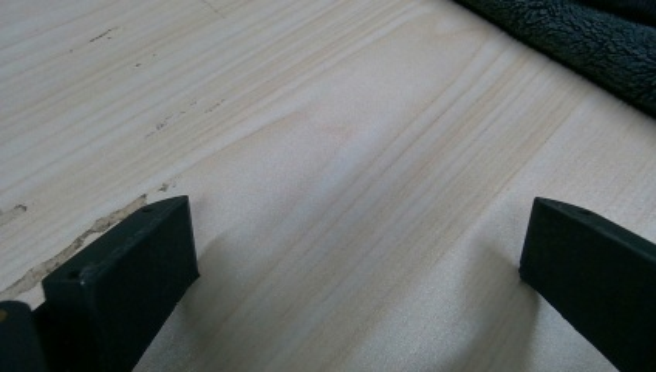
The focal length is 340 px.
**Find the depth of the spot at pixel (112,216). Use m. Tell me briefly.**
Along the camera's viewing axis, the spot at pixel (112,216) is 0.103 meters out.

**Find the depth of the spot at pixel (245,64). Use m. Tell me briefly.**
Along the camera's viewing axis, the spot at pixel (245,64) is 0.133 meters out.

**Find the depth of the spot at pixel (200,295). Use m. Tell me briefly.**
Along the camera's viewing axis, the spot at pixel (200,295) is 0.092 meters out.

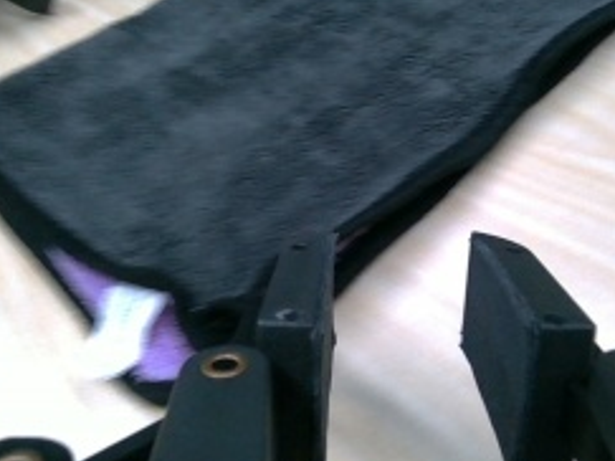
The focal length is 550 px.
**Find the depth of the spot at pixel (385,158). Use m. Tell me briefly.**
Along the camera's viewing axis, the spot at pixel (385,158) is 0.197 meters out.

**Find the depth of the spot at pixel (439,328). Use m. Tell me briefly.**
Along the camera's viewing axis, the spot at pixel (439,328) is 0.157 meters out.

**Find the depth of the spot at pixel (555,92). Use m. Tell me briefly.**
Along the camera's viewing axis, the spot at pixel (555,92) is 0.213 meters out.

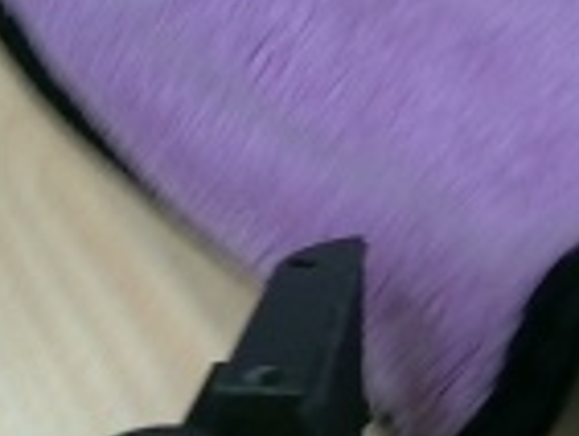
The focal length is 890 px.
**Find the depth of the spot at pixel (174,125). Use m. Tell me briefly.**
Along the camera's viewing axis, the spot at pixel (174,125) is 0.167 meters out.

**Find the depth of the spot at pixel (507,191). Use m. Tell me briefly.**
Along the camera's viewing axis, the spot at pixel (507,191) is 0.145 meters out.

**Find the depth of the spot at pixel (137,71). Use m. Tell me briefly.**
Along the camera's viewing axis, the spot at pixel (137,71) is 0.176 meters out.

